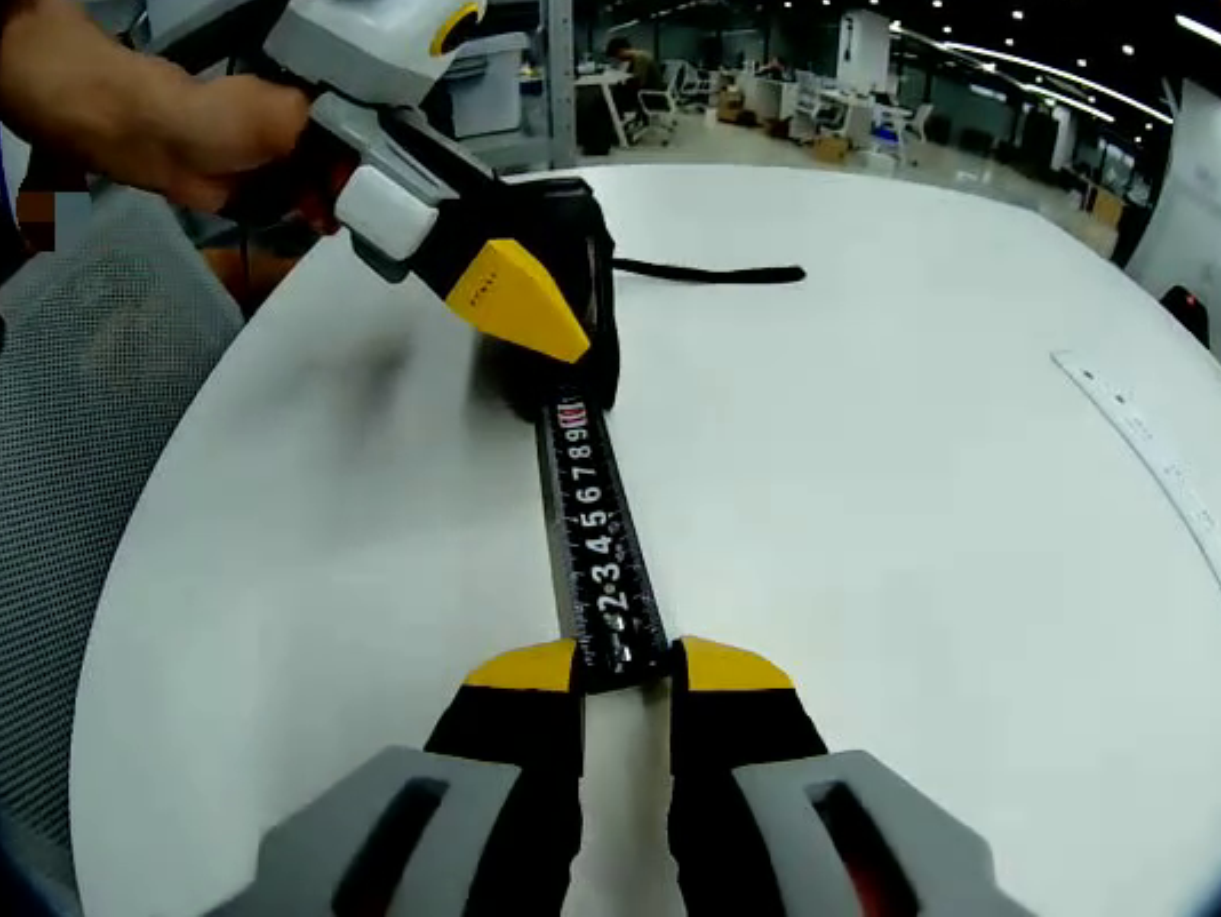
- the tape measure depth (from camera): 11.7 centimetres
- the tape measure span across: 2.5 centimetres
